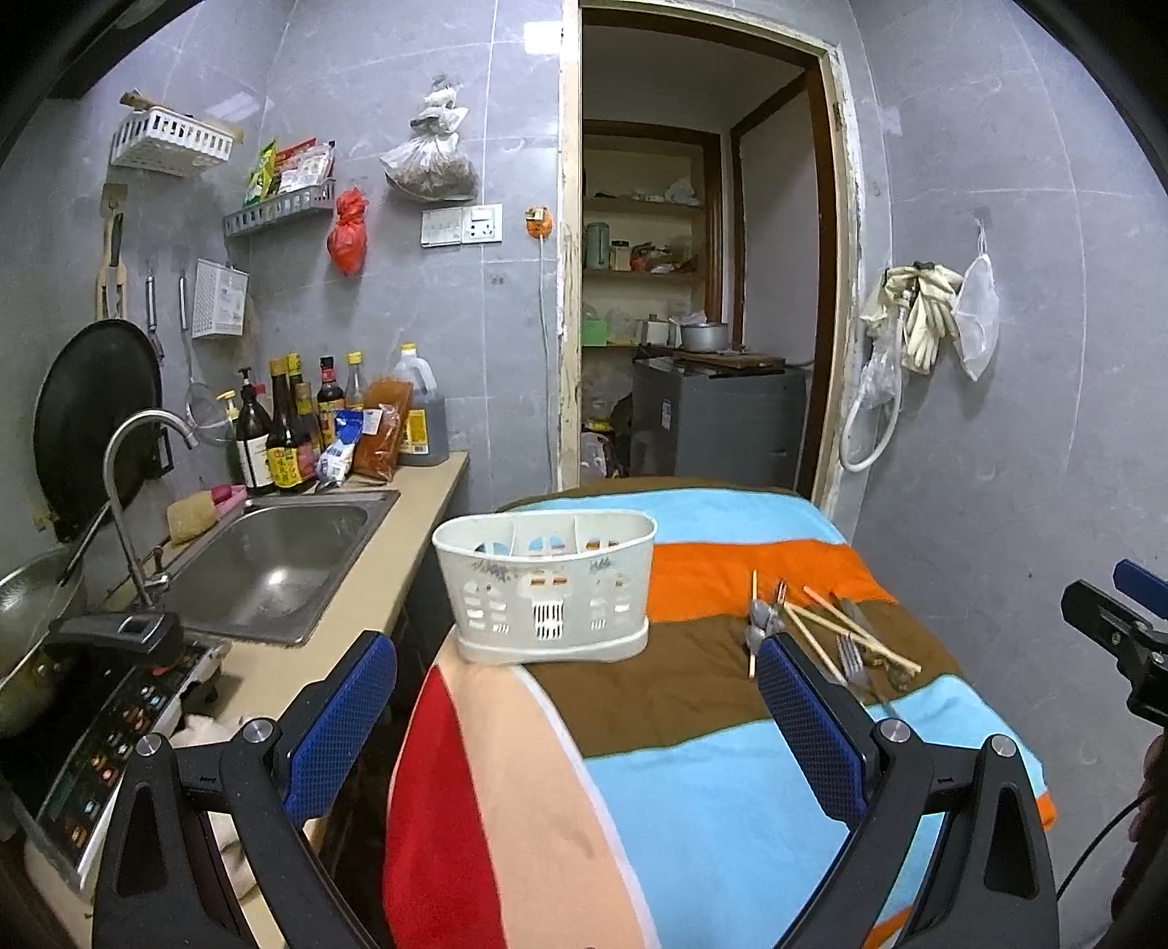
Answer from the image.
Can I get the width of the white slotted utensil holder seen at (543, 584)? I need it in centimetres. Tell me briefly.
It's about 17.5 cm across.
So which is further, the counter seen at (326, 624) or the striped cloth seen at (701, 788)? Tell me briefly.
I think the counter.
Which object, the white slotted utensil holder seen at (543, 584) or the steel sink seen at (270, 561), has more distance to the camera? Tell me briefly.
The steel sink is farther.
